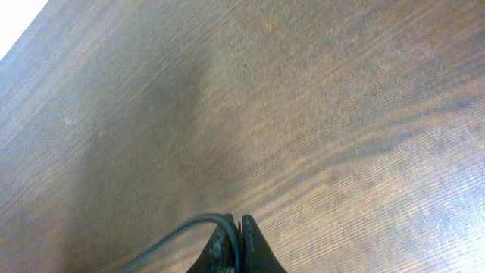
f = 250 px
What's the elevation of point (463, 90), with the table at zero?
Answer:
0.0 centimeters
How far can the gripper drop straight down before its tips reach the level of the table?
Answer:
10.7 centimeters
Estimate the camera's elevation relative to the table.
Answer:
19.7 centimeters
